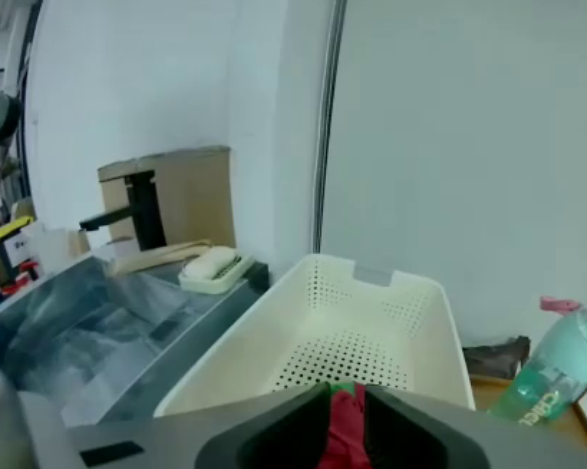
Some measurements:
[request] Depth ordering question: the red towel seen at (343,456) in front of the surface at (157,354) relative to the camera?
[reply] yep
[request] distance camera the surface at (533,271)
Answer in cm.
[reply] 35.8 centimeters
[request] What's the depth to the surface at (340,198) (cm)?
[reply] 55.1 centimeters
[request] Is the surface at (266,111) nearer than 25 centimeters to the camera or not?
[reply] nope
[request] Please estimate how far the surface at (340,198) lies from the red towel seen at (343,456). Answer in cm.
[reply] 52.2 centimeters
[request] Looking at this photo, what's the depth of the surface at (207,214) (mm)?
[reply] 453 millimeters
